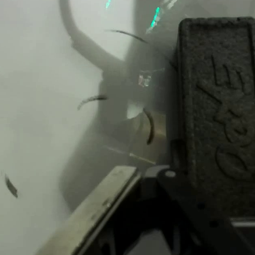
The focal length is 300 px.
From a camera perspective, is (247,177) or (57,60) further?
(57,60)

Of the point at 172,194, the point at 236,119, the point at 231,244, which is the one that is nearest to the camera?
the point at 231,244

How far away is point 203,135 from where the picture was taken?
14.9 centimetres

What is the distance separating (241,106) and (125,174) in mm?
75

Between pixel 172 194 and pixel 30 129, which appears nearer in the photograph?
pixel 172 194

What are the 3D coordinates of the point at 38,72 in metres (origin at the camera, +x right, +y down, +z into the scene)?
(-0.053, -0.034, 0.193)

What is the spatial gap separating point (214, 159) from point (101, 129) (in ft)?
0.245

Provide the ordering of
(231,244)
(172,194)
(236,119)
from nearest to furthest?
(231,244)
(172,194)
(236,119)

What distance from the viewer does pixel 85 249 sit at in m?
0.086

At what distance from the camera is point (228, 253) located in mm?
70

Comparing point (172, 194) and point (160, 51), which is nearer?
point (172, 194)

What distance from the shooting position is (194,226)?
8.4 cm

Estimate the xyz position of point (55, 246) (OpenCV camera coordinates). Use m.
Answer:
(-0.020, 0.034, 0.088)

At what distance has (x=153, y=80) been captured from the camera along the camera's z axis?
0.192 metres

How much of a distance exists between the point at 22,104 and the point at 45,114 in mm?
15

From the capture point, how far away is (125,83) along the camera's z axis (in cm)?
19.2

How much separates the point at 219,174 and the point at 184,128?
0.029 m

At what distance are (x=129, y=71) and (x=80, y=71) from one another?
0.099 ft

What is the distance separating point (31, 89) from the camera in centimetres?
19.2

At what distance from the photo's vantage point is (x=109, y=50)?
0.195 meters

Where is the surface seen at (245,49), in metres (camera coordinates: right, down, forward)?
(0.066, -0.044, 0.159)

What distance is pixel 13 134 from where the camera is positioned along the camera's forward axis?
7.41 inches
